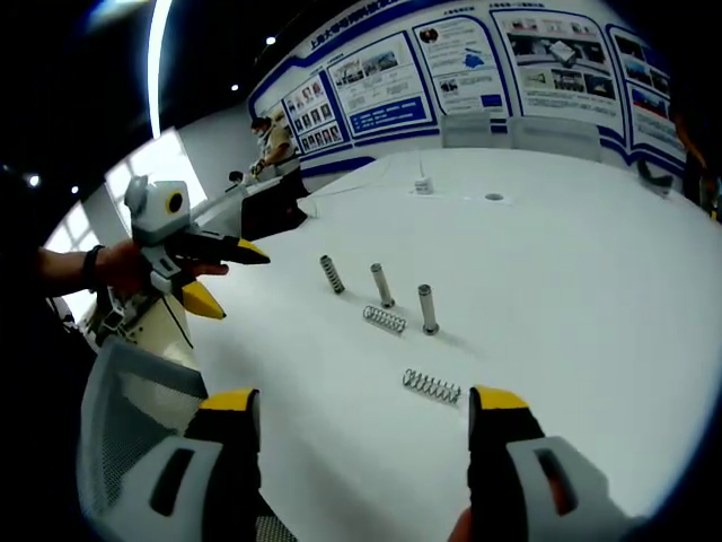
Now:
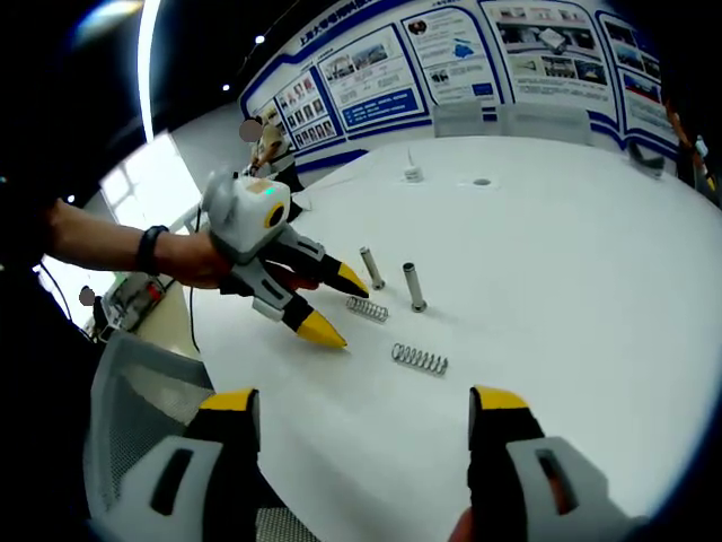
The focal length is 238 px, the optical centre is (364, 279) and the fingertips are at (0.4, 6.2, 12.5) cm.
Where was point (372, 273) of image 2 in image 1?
[382, 291]
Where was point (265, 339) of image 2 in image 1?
[268, 349]
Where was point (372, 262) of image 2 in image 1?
[384, 280]
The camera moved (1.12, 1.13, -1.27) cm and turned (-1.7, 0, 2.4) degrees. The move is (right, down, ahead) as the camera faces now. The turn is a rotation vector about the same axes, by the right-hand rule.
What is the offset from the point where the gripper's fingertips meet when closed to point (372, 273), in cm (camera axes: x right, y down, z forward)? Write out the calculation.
Same point in image 1: (382, 291)
Lens distortion: small
Corrected for the turn = (382, 291) rotated by (1.7, 0, -2.4) degrees = (382, 283)
Parallax in x = 382 - 372 = 10 px
Pixels from centre = 382 - 364 = 18 px
Depth = (focal length · move right - pixels from centre · move ahead) / parallax = (238 · 1.12 - 18 · (-1.27)) / 10 = (266.56 - (-22.86)) / 10 = 289.42 / 10 = 28.9 cm
Right of the camera = (x - centre x) · depth / focal length = (372 - 364) · 28.9 / 238 = 1.0 cm
Down from the camera = (y - centre y) · depth / focal length = (273 - 279) · 28.9 / 238 = -0.7 cm
From the fingertips = (right, down, depth) - fingertips = (1.0, -0.7, 28.9) - (0.4, 6.2, 12.5) = (0.6, -6.9, 16.4) cm
Between the fingers? no
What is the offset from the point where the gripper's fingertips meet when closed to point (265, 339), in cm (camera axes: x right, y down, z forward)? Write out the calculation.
Same point in image 1: (268, 349)
Lens distortion: too large to triangulate
Depth ≈ 29.3 cm
Right of the camera ≈ -13.3 cm
Down from the camera ≈ 8.0 cm
From the fingertips = (right, down, depth) - fingertips = (-13.3, 8.0, 29.3) - (0.4, 6.2, 12.5) = (-13.7, 1.8, 16.8) cm
Between the fingers? no
